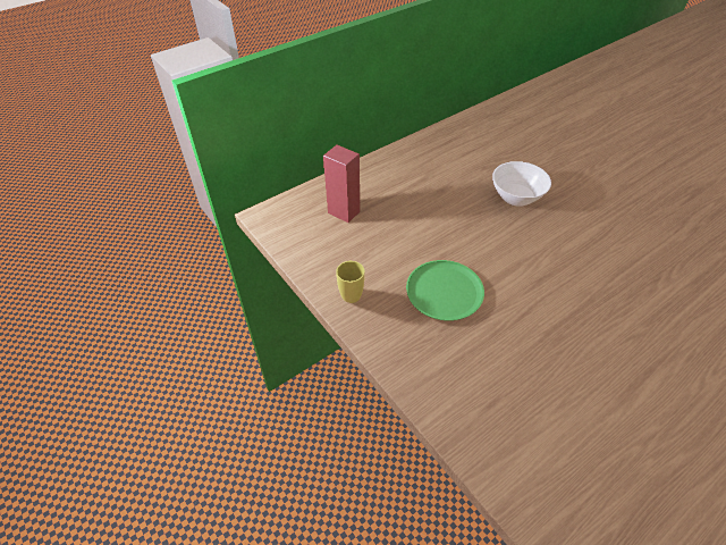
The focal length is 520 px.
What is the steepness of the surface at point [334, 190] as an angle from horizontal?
around 90 degrees
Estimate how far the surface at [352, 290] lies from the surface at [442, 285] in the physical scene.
around 16.9 cm
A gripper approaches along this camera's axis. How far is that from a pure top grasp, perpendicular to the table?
around 41 degrees
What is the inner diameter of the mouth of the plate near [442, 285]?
around 12.9 cm
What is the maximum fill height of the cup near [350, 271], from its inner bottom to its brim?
around 5.8 cm
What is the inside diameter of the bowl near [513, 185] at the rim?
around 11.1 cm
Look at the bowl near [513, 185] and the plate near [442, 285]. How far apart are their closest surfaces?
around 18.8 cm
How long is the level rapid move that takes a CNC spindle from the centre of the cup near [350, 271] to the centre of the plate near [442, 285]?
around 16.3 cm
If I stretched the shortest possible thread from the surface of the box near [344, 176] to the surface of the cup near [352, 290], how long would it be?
around 15.9 cm
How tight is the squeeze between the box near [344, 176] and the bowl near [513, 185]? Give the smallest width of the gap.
around 27.0 cm
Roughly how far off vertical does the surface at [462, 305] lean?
around 89 degrees
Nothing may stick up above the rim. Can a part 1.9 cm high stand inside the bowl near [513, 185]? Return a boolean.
true
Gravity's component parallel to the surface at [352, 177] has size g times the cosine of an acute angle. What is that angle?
around 0 degrees
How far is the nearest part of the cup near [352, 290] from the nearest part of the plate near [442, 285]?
around 7.5 cm
